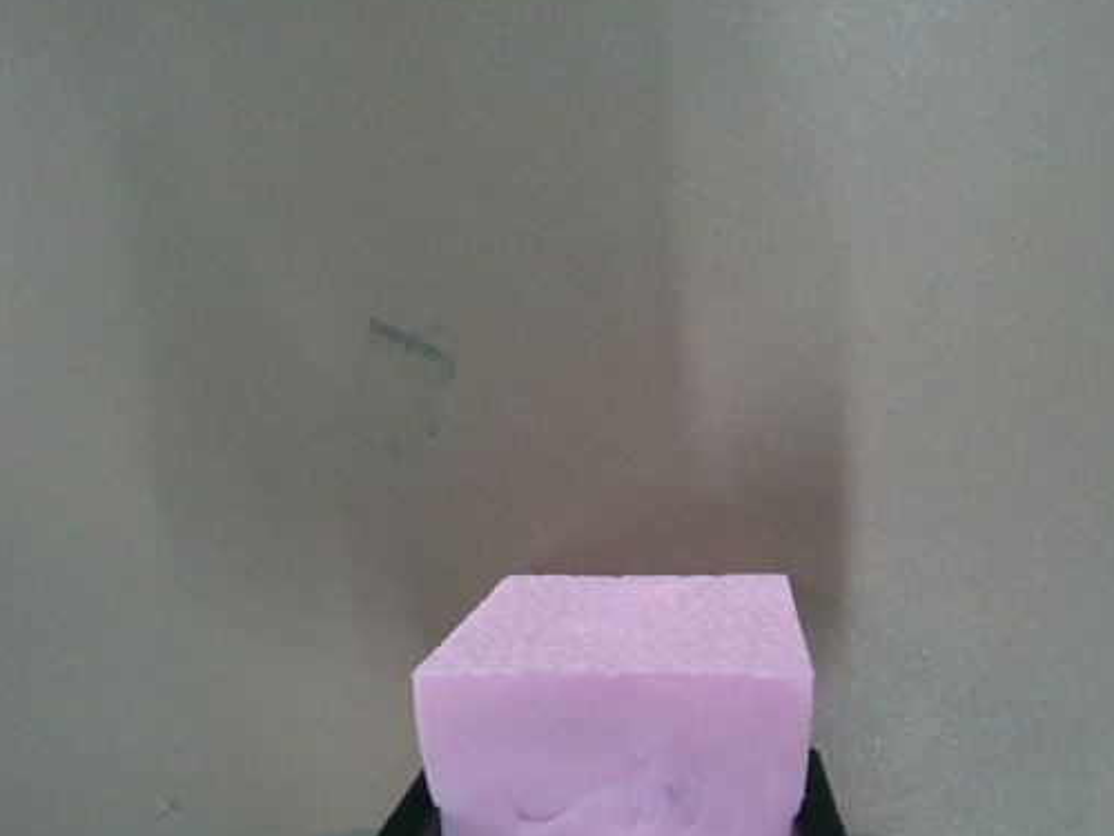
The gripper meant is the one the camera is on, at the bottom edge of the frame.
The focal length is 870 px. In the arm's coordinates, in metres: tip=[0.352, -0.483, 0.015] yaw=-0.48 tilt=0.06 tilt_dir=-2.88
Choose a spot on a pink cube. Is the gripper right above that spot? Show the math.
Pink cube: pixel (620, 810)
Spot straight below the gripper: (625, 822)
Offset right in the picture: about 0.003 m
Offset up in the picture: about 0.020 m
Picture right, in the arm's axes = (cos(yaw), sin(yaw)) = (cos(-0.48), sin(-0.48)) = (0.887, -0.462)
Picture up, in the arm's axes = (-sin(yaw), cos(yaw)) = (0.462, 0.887)
Move = offset right * picture right + offset up * picture up = 0.003 * (0.887, -0.462) + 0.020 * (0.462, 0.887) = (0.012, 0.016) m
New position = tip + move = (0.352, -0.483) + (0.012, 0.016) = (0.364, -0.467) m
Distance to move = sqrt(0.012^2 + 0.016^2) = 0.02000 m
Lined up (within 0.02 m)? 0.02000 >= 0.02, so no
